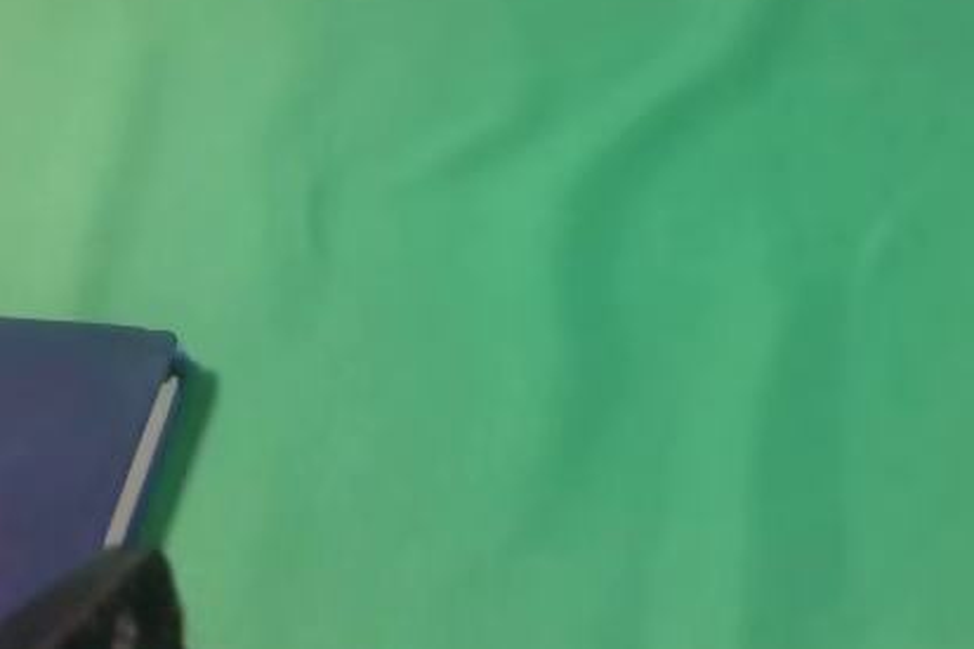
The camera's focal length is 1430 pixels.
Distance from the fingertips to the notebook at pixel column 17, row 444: 343 mm.
